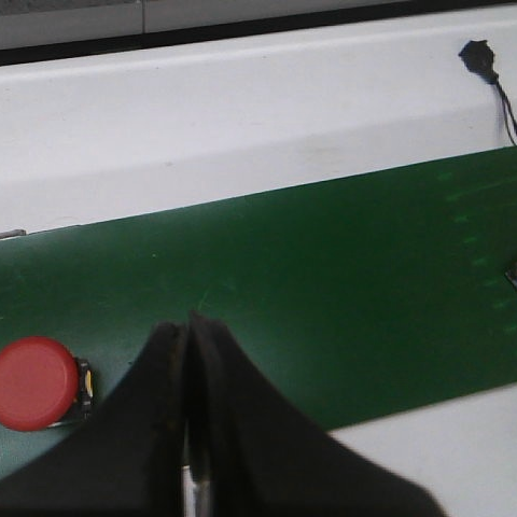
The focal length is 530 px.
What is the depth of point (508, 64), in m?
0.48
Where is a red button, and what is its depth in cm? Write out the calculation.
Pixel: (31, 377)
Edge pixels: (31, 337), (31, 430)
Size in the image = 430 - 337 = 93 px
Physical size ≈ 4.0 cm
Depth = focal length · physical size / size in the image = 530 · 4.0 / 93 = 22.8 cm
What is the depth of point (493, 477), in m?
0.35
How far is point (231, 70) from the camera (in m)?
0.46
